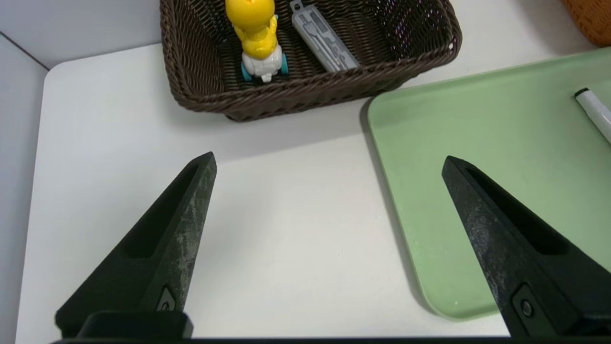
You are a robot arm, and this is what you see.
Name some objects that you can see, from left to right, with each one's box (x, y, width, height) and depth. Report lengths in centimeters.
- dark brown wicker basket: [160, 0, 302, 121], 40.5 cm
- yellow toy figure: [225, 0, 63, 83], 32.0 cm
- gray plastic tool: [290, 0, 69, 72], 38.9 cm
- green tray: [369, 49, 242, 271], 37.4 cm
- white marker: [575, 88, 36, 55], 36.1 cm

